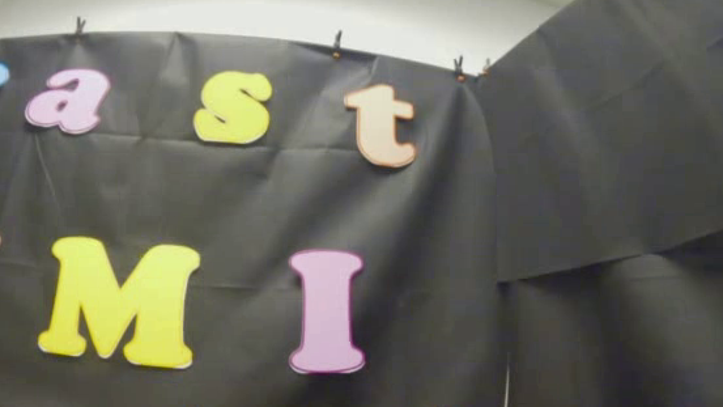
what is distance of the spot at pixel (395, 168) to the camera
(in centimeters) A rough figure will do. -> 107 cm
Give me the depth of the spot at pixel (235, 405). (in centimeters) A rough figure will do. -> 74 cm
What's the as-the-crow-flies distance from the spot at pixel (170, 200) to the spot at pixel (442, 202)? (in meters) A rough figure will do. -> 0.66 m
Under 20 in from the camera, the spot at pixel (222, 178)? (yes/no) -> No
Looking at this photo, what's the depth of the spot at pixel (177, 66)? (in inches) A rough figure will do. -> 41 in
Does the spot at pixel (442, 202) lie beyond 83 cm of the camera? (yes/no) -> Yes
